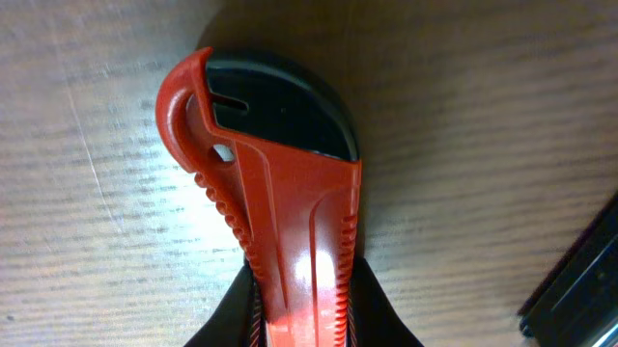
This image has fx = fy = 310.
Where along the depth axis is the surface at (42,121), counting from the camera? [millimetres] It's 72 millimetres away.
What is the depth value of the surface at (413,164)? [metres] It's roughly 0.077 metres from the lens.
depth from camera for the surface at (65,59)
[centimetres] I'd say 6.4 centimetres.
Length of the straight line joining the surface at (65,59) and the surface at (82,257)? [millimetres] approx 62 millimetres
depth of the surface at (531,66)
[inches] It's 2.5 inches away.
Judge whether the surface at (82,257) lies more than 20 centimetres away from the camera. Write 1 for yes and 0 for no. 0
